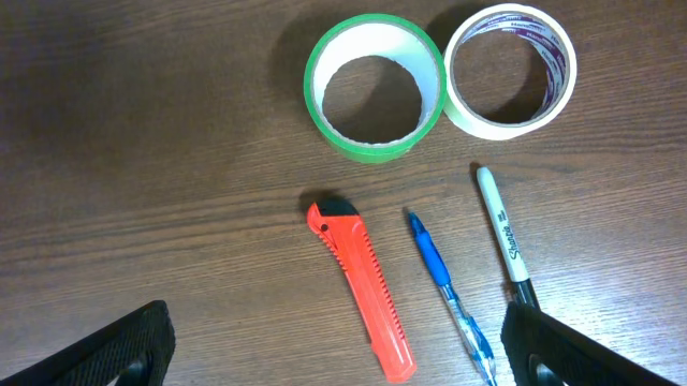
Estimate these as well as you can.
**I'd like the distance from the camera to the spot at <670, 335>. Measure in m.**
The picture puts the spot at <670, 335> at a depth of 0.253 metres.

**What depth would a depth sensor at the camera report for the orange box cutter seen at <361, 290>? Measure in m.**
Seen from the camera, the orange box cutter seen at <361, 290> lies at a depth of 0.254 metres.

**I want to know how far the green tape roll seen at <374, 87> is from the camera. Measure in m.**
The camera is separated from the green tape roll seen at <374, 87> by 0.267 metres.

**What distance is the black marker seen at <502, 225> from the camera at? Measure in m.**
Relative to the camera, the black marker seen at <502, 225> sits at a depth of 0.249 metres.

**Say whether the blue pen seen at <446, 278> is located less than 0.2 metres from the camera that shot this.**
No.

**Give me the depth of the white tape roll seen at <511, 70>. Measure in m.**
The z-distance from the camera to the white tape roll seen at <511, 70> is 0.262 metres.

**In this picture, how far from the camera is the spot at <478, 280>? Measure in m.**
Seen from the camera, the spot at <478, 280> lies at a depth of 0.261 metres.

**What's the range from the camera to the spot at <436, 164>? Measure in m.**
The spot at <436, 164> lies at roughly 0.264 metres from the camera.

